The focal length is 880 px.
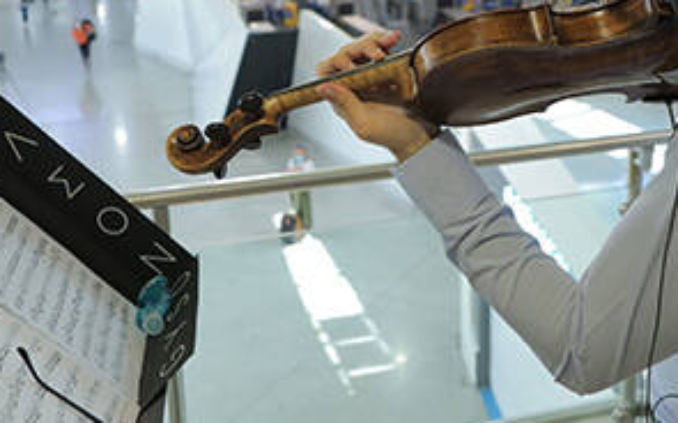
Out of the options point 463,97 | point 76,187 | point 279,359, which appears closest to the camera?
point 463,97

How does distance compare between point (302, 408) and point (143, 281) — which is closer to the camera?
point (143, 281)

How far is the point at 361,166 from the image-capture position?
197 cm

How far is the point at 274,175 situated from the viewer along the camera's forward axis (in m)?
1.94

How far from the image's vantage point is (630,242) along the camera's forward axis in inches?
33.8

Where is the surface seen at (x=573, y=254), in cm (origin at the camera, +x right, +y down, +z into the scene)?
(96, 17, 361)

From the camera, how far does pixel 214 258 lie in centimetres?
437

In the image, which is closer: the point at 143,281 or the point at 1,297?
the point at 1,297

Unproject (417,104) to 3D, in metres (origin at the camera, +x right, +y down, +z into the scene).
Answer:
(0.09, -0.13, 1.04)

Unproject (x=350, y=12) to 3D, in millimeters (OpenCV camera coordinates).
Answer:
(281, -4698, 20280)

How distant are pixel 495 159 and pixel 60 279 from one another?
3.57ft

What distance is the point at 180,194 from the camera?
6.27ft

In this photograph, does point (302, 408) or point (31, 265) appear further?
point (302, 408)

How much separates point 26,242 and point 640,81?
81 centimetres

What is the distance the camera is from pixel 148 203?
1.90 m

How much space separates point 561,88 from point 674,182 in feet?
0.83

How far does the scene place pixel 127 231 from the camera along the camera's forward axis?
4.27 ft

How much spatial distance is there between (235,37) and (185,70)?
293 cm

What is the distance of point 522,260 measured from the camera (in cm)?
92

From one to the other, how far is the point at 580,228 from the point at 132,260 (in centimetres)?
241

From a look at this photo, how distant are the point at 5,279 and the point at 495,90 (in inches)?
25.1

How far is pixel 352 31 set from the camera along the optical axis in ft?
34.0

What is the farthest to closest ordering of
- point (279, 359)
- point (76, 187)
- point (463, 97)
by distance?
point (279, 359), point (76, 187), point (463, 97)
